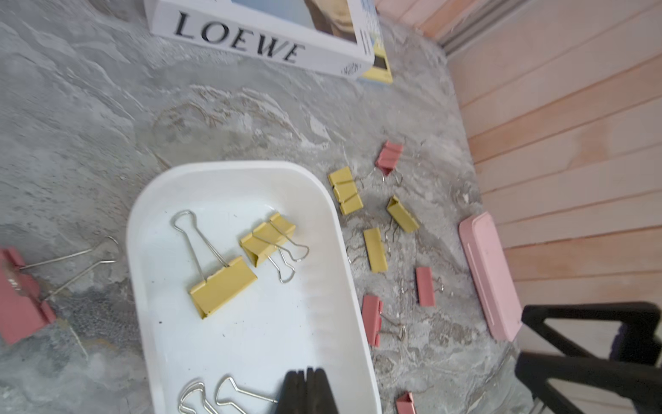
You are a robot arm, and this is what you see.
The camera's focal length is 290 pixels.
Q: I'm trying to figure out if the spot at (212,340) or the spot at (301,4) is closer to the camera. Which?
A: The spot at (212,340).
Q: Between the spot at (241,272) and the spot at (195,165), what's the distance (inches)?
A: Around 3.8 inches.
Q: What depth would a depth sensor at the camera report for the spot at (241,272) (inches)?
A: Around 9.3 inches.
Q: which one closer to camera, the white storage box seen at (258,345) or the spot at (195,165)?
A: The spot at (195,165).
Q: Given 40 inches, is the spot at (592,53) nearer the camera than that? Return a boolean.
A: True
